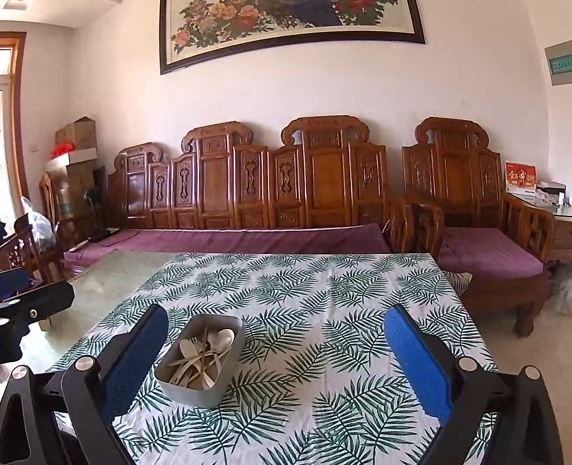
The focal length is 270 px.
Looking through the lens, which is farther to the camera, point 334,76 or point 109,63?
point 109,63

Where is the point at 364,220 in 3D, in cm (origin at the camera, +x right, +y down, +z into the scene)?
(44.6, -6.9, 148.3)

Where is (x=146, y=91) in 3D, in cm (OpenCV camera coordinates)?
(-104.9, -107.5, 162.1)

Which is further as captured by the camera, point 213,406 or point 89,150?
point 89,150

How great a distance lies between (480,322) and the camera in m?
0.88

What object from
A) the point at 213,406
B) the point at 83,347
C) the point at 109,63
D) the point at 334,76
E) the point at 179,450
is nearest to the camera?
the point at 179,450

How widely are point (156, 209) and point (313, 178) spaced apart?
1135 mm

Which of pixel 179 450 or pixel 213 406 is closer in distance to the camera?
pixel 179 450

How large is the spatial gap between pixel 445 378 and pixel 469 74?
1880 mm

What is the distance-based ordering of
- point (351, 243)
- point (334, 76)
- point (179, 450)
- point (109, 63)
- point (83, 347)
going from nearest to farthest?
point (179, 450) → point (83, 347) → point (351, 243) → point (334, 76) → point (109, 63)

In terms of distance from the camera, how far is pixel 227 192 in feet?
5.39

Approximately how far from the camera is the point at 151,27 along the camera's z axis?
143.6cm

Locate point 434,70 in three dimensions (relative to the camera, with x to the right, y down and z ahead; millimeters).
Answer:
(915, -982, 1225)

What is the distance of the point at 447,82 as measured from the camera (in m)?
1.23

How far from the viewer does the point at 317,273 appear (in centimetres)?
79.9

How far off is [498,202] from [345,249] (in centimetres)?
107.0

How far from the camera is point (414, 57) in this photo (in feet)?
4.03

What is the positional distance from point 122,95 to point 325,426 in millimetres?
2380

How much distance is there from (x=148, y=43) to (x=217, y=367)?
2.23 meters

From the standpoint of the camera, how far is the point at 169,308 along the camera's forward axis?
663 mm

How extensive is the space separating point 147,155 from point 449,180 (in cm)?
203.9

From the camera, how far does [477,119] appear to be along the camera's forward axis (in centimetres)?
124.7

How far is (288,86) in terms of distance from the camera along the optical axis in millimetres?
1457
